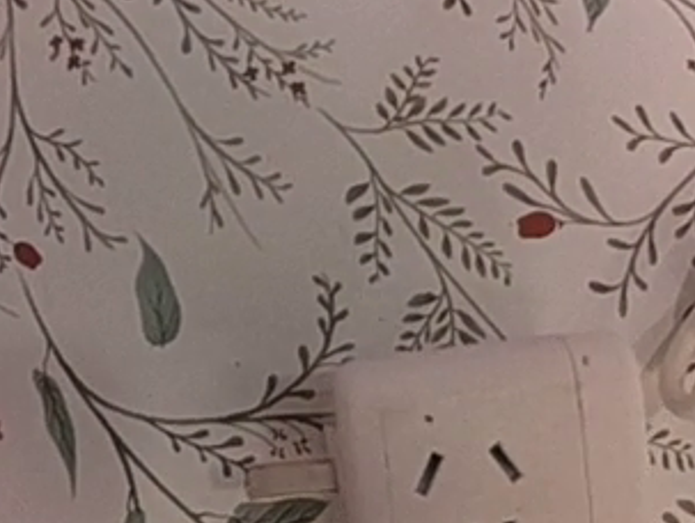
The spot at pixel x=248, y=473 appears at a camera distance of 182 mm.
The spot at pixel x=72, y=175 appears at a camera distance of 191 mm.
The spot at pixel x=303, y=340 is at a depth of 189 mm.
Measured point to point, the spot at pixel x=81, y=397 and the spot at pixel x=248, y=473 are 45 mm apart.
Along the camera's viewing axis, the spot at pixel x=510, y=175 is 203 mm out.
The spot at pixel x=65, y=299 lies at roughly 186 mm from the camera.
